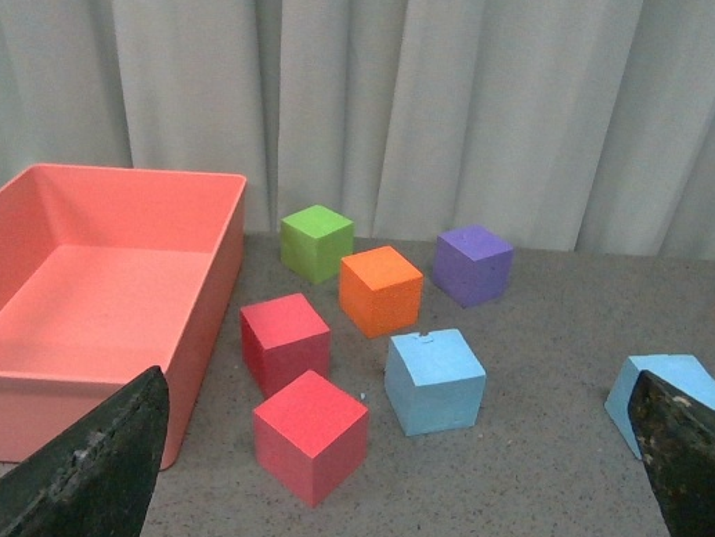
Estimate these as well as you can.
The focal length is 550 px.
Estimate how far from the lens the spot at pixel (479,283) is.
about 595 millimeters
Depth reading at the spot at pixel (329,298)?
about 605 millimeters
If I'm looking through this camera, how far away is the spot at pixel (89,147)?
about 669 millimeters
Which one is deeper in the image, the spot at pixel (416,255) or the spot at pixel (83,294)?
the spot at pixel (416,255)
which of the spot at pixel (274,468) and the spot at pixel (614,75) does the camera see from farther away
the spot at pixel (614,75)
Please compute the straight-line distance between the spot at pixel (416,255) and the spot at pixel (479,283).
about 121 millimeters
